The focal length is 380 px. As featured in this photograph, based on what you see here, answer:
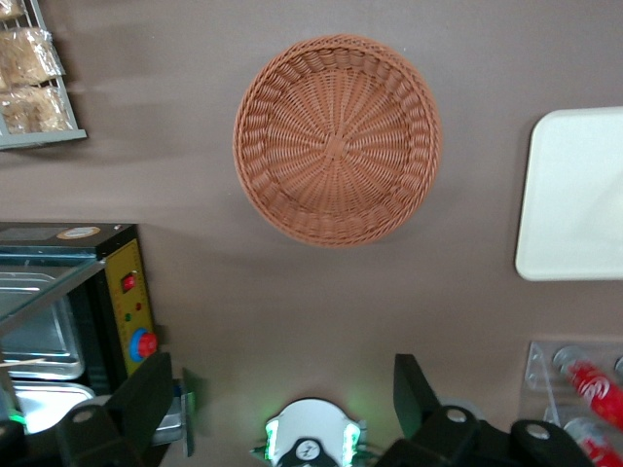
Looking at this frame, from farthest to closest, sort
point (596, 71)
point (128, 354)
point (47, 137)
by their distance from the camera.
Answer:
1. point (128, 354)
2. point (47, 137)
3. point (596, 71)

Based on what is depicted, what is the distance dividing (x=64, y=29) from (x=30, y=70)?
3.12 inches

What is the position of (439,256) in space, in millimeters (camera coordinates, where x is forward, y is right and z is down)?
(628, 209, 30)

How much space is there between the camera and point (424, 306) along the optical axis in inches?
26.04

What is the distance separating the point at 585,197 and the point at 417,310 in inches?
12.43

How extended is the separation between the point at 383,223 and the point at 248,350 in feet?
1.200

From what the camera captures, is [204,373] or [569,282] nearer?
[569,282]

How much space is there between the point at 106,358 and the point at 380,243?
1.560 feet

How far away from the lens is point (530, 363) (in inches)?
26.72

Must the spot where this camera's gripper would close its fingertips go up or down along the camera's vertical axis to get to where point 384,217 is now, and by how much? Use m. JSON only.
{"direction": "up", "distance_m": 0.084}

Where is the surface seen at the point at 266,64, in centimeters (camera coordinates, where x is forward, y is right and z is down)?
(55.2, -7.0, -25.5)

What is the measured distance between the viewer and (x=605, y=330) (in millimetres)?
647

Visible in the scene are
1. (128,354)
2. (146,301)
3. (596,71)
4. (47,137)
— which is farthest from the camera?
(146,301)

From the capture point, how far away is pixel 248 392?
0.758 metres

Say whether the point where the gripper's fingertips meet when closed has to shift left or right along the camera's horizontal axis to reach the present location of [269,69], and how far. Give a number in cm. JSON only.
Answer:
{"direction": "left", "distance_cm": 4.8}

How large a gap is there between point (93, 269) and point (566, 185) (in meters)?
0.709

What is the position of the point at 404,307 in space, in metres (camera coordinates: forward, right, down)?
(0.666, 0.159, 0.122)

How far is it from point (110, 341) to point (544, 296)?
714mm

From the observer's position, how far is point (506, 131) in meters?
0.556

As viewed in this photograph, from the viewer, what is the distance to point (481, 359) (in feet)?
2.254

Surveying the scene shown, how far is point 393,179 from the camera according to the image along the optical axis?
0.576 m

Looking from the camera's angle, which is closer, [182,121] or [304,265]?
[182,121]

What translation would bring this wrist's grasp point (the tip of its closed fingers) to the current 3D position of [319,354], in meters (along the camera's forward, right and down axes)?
(0.550, 0.023, 0.167)

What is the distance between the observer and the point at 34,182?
2.111ft

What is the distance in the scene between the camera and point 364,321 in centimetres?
68.1

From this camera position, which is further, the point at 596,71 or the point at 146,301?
the point at 146,301

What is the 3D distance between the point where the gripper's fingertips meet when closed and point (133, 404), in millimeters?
64
